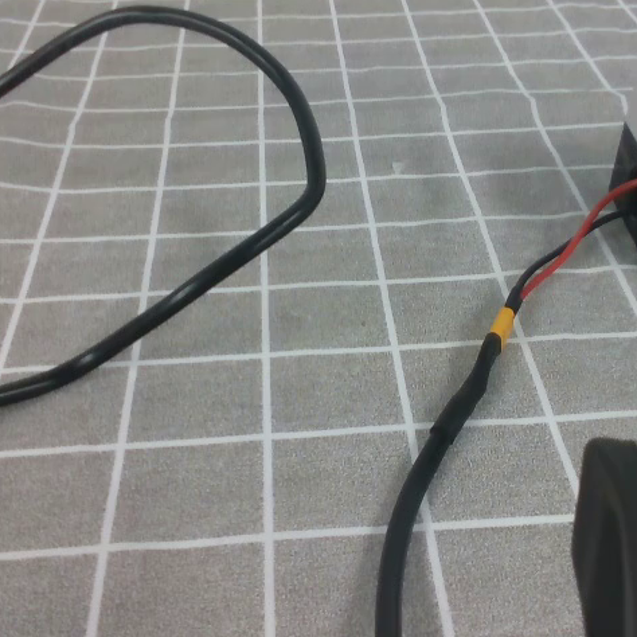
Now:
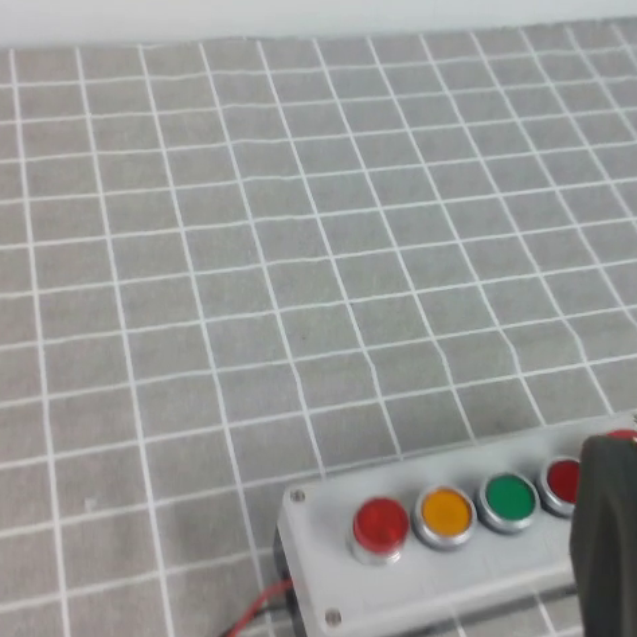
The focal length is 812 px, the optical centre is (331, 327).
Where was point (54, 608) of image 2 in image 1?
[362, 233]
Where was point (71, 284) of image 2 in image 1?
[372, 37]
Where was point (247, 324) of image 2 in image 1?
[558, 65]
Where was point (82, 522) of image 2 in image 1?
[390, 179]
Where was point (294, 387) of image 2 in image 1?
[618, 106]
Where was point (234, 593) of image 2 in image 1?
[566, 240]
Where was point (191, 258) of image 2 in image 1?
[492, 24]
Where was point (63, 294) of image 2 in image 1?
[364, 43]
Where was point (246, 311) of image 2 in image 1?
[555, 56]
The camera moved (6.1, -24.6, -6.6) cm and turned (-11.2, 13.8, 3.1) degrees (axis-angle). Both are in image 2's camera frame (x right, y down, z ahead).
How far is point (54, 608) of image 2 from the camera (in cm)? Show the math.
Same point in image 1: (362, 233)
Lens distortion: small
With the camera's turn undone = (362, 233) rotated by (11.2, -13.8, -3.1) degrees = (150, 65)
Shift in y = 65 - 608 = -543 px
Pixels from centre = 65 - 327 = -262 px
Depth = (focal length × move down - pixels from centre × move ahead) / shift = (812 × (-24.6) - (-262) × (-6.6)) / (-543) = (-19975.2 - 1729.2) / (-543) = -21704.4 / (-543) = 40.0 cm
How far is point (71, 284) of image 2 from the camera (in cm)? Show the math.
Same point in image 1: (372, 37)
Lens distortion: small
With the camera's turn undone = (372, 37) rotated by (11.2, -13.8, -3.1) degrees = (146, -164)
Shift in y = -164 - 284 = -448 px
Pixels from centre = -164 - 327 = -491 px
Depth = (focal length × move down - pixels from centre × move ahead) / shift = (812 × (-24.6) - (-491) × (-6.6)) / (-448) = (-19975.2 - 3240.6) / (-448) = -23215.8 / (-448) = 51.8 cm
